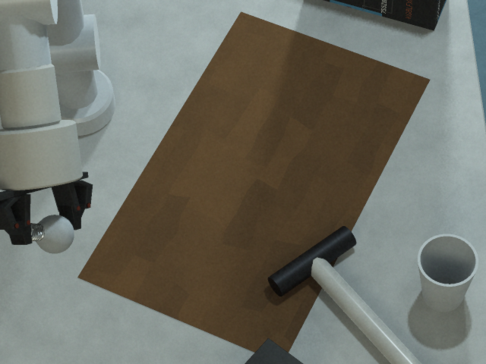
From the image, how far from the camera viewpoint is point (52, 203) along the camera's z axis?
72.82 inches

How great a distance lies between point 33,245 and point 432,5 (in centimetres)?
57.8

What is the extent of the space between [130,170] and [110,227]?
8.3 cm

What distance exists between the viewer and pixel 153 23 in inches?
78.41

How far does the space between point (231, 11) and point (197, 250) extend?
1.180 feet

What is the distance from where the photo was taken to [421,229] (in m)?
1.81

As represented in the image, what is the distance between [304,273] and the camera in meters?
1.76

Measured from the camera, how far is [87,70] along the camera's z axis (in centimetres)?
183.3

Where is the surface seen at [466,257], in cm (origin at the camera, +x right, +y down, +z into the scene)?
(25.0, 8.5, 172.1)

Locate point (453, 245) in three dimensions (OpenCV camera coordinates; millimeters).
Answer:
(236, 71, 1722)

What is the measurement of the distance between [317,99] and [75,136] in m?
0.54

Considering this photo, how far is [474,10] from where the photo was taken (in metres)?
2.93

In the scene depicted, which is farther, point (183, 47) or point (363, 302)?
point (183, 47)

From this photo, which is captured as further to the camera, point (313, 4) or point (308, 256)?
point (313, 4)

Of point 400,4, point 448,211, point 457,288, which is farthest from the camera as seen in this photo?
point 400,4

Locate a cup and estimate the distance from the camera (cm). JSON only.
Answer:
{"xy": [446, 269], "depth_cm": 175.9}

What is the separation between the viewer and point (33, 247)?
1.82m

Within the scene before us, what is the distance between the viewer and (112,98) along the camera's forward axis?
1.89 meters
